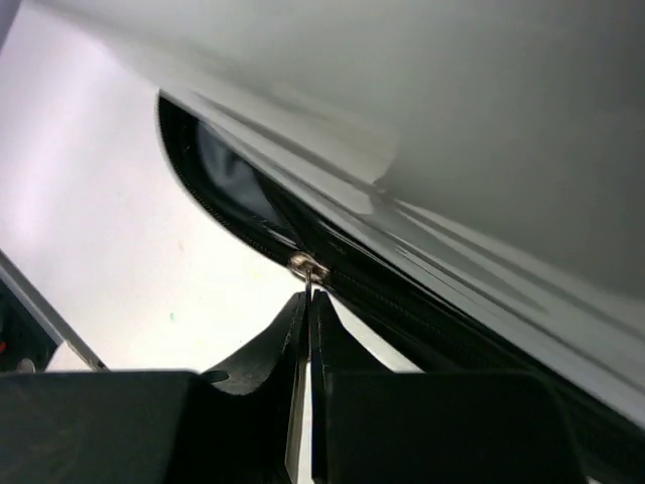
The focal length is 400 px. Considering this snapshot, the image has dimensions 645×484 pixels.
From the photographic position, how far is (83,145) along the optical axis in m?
0.386

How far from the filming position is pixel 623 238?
0.638ft

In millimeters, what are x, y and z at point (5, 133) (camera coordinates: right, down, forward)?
(-368, -128, 455)

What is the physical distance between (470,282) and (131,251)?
0.895 ft

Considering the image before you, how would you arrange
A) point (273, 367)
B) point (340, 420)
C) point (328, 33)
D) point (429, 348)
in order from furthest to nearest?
point (328, 33), point (429, 348), point (273, 367), point (340, 420)

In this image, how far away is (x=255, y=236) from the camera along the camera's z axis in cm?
24.4

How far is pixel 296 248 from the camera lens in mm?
235

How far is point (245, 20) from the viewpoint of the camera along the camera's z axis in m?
0.308

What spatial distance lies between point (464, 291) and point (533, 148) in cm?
8.7

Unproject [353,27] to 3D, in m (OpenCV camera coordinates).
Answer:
(0.020, -0.148, 0.270)

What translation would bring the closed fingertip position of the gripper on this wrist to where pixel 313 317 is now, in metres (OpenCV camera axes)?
(0.002, 0.001, -0.036)

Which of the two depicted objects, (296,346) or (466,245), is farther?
(466,245)

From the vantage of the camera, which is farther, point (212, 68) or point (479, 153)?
point (212, 68)

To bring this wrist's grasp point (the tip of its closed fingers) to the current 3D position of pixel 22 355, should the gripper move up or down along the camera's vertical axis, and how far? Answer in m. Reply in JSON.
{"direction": "down", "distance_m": 0.089}

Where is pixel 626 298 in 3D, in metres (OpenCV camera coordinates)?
(0.146, 0.026, 0.191)

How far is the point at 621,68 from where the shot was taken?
0.654 feet

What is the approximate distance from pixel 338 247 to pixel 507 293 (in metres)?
0.096

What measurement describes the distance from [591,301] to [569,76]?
0.120 metres

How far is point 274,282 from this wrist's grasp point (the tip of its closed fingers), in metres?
0.128

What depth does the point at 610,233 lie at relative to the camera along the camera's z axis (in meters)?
0.198

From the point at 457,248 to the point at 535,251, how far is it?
0.040m

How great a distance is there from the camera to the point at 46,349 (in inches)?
14.49

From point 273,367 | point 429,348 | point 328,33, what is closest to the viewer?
point 273,367

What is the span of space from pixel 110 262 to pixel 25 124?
225 mm

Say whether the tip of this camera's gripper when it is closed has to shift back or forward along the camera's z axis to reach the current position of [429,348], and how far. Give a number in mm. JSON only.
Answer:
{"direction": "forward", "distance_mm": 58}

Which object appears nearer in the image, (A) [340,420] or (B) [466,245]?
(A) [340,420]

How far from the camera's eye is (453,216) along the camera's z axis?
231 millimetres
